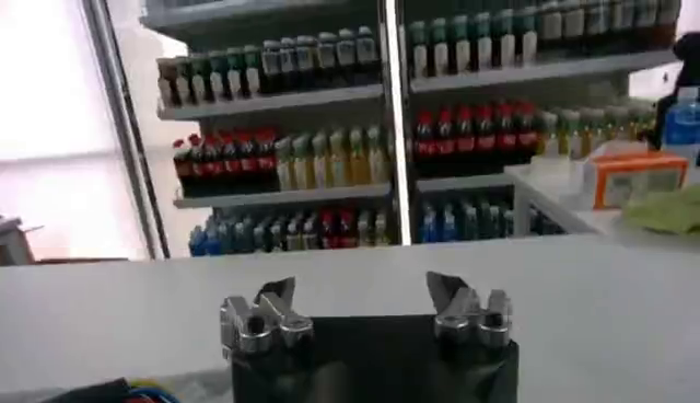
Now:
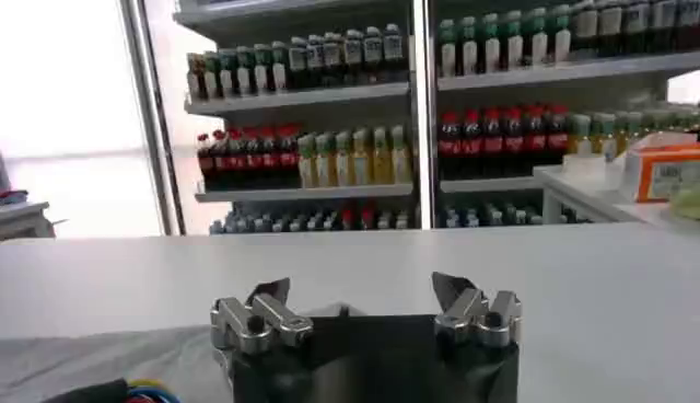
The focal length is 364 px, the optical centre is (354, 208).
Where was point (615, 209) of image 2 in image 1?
[576, 217]
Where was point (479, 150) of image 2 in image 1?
[453, 150]
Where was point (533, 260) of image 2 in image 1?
[496, 279]
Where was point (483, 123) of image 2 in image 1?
[457, 122]
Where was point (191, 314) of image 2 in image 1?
[178, 353]
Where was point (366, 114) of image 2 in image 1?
[342, 116]
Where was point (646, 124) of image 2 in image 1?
[609, 121]
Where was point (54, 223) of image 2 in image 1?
[26, 232]
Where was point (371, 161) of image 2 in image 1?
[348, 163]
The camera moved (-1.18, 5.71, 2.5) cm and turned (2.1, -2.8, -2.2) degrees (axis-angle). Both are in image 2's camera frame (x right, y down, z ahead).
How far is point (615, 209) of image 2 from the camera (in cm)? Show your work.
In image 1: (576, 217)
Lens distortion: small
With the camera's turn undone = (576, 217) rotated by (-2.1, 2.8, 2.2) degrees = (601, 240)
Shift in y = 240 - 209 = 31 px
Pixels from centre = 240 - 208 = 32 px
Depth = (focal length · move down - pixels from centre · move ahead) / shift = (364 · 5.71 - 32 · 2.5) / 31 = (2078.44 - 80) / 31 = 1998.44 / 31 = 64.5 cm
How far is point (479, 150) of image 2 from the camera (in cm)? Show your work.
In image 1: (453, 150)
Lens distortion: small
With the camera's turn undone = (453, 150) rotated by (-2.1, 2.8, 2.2) degrees = (474, 167)
Shift in y = 167 - 150 = 17 px
Pixels from centre = 167 - 208 = -41 px
Depth = (focal length · move down - pixels from centre · move ahead) / shift = (364 · 5.71 - (-41) · 2.5) / 17 = (2078.44 - (-102.5)) / 17 = 2180.94 / 17 = 128.3 cm
